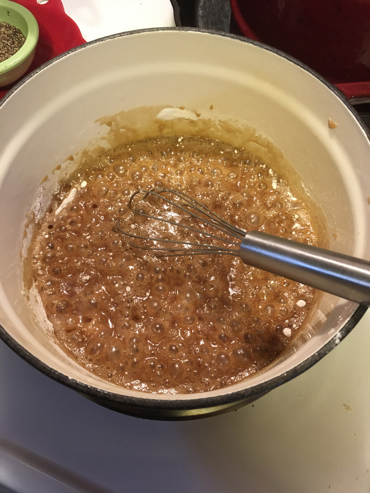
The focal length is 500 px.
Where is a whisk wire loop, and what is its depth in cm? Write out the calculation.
Location: (198, 216)
Edge pixels: (128, 206), (242, 239)
Size in the image = √((242 - 128)² + (239 - 206)²) = 119 px
Real size ≈ 7.5 cm
Distance from the camera = focal length × real size / size in the image = 500 × 7.5 / 119 = 31.5 cm
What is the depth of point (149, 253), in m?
0.328
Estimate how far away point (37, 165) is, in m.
0.316
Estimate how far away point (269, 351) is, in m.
0.299
